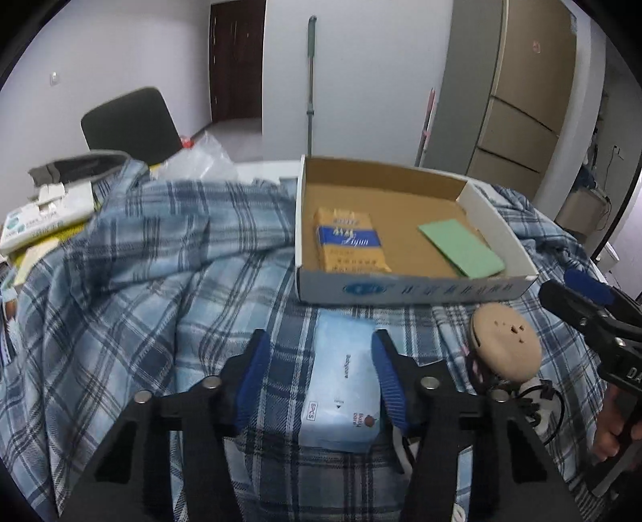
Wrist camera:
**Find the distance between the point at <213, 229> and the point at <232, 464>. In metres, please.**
About 0.178 m.

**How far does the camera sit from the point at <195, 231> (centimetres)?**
About 18.6 cm.

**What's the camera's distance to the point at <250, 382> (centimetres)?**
About 8.2 cm.

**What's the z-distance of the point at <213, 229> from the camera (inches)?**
About 7.8 in.

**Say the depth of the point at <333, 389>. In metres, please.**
About 0.117 m.

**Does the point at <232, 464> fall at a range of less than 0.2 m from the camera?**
Yes.

